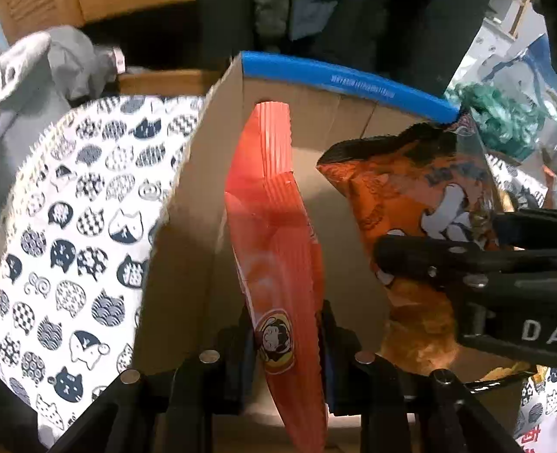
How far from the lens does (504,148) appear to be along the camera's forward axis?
1.351ft

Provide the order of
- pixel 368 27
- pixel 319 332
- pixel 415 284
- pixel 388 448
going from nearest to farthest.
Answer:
pixel 388 448, pixel 319 332, pixel 415 284, pixel 368 27

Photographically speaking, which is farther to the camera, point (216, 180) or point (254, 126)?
point (216, 180)

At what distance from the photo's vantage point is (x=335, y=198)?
0.856 ft

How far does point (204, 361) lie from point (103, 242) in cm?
22.3

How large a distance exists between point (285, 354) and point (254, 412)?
136 mm

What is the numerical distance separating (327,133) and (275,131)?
0.185 metres

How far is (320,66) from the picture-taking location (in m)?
0.191

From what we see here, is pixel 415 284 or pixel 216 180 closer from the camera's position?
pixel 415 284

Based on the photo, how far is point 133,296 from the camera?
21.5 centimetres

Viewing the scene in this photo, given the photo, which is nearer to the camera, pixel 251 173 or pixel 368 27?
pixel 251 173

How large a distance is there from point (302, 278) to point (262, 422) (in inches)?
6.25

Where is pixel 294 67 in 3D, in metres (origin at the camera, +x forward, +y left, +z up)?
(0.195, -0.013, 0.135)

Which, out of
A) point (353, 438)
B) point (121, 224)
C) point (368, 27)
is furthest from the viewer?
point (368, 27)

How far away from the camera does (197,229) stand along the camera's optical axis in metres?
0.164

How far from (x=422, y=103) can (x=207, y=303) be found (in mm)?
258

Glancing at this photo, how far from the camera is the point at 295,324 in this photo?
0.083 meters

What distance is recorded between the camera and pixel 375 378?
0.201 ft

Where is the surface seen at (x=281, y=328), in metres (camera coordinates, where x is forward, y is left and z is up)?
(0.084, -0.001, -0.034)

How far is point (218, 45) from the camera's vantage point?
41.4cm

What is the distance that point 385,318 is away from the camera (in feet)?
0.691

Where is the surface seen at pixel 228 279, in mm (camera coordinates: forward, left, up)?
(214, 42, -44)

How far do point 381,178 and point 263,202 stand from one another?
0.233 ft
